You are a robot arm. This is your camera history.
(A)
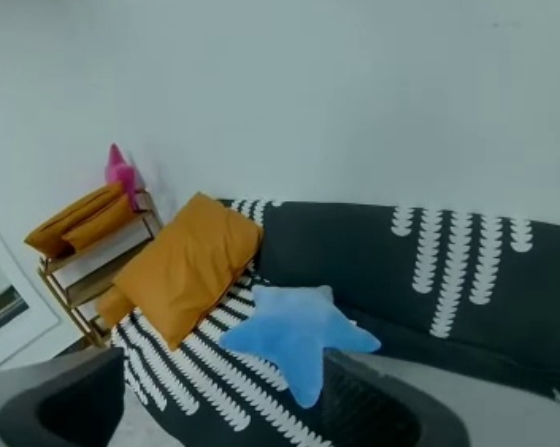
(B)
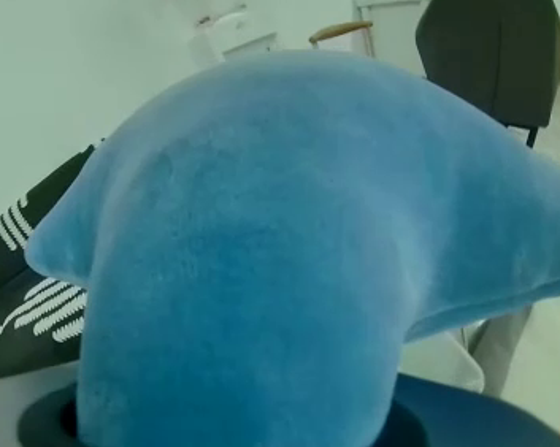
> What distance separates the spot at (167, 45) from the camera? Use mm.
Looking through the camera, the spot at (167, 45) is about 835 mm away.
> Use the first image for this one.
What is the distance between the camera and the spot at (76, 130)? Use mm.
From the lens, the spot at (76, 130) is about 986 mm away.
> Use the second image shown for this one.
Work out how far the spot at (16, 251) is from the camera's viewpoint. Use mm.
In camera coordinates, the spot at (16, 251) has a depth of 695 mm.
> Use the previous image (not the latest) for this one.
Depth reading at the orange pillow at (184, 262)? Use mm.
Looking through the camera, the orange pillow at (184, 262) is about 732 mm away.
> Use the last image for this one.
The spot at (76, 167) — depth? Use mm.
The camera's distance to the spot at (76, 167) comes out to 789 mm.
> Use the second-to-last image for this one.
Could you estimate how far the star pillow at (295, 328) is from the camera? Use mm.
Relative to the camera, the star pillow at (295, 328) sits at a depth of 475 mm.
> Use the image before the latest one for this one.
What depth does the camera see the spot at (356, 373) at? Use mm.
Looking through the camera, the spot at (356, 373) is about 66 mm away.
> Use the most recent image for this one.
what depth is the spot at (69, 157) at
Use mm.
Relative to the camera, the spot at (69, 157) sits at a depth of 791 mm.
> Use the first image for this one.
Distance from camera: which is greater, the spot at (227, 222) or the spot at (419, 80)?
Of the spot at (227, 222) and the spot at (419, 80), the one sitting further away is the spot at (227, 222).
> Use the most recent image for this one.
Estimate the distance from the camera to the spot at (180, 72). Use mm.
The spot at (180, 72) has a depth from the camera of 923 mm.
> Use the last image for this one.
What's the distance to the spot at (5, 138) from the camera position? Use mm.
The camera depth at the spot at (5, 138) is 573 mm.
